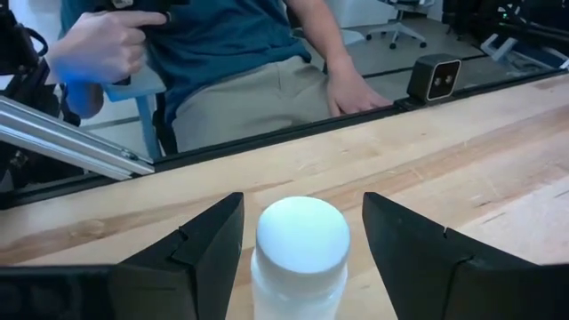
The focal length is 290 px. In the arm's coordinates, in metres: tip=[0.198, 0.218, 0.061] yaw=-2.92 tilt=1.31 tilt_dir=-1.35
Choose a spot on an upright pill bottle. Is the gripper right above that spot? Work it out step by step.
Upright pill bottle: pixel (300, 251)
Going straight down, the gripper lands at: (309, 215)
Offset right in the picture ~ -0.003 m
Offset up in the picture ~ -0.015 m
Picture right, in the arm's axes = (cos(yaw), sin(yaw)) = (cos(-2.92), sin(-2.92)) = (-0.976, -0.220)
Picture up, in the arm's axes = (-sin(yaw), cos(yaw)) = (0.220, -0.976)
Move = offset right * picture right + offset up * picture up = -0.003 * (-0.976, -0.220) + (-0.015) * (0.220, -0.976) = (0.000, 0.015) m
Goal = tip + move = (0.198, 0.218) + (0.000, 0.015) = (0.198, 0.233) m
Distance to move = sqrt(0.000**2 + 0.015**2) = 0.015 m
Lined up (within 0.02 m)? 0.015 < 0.02, so yes
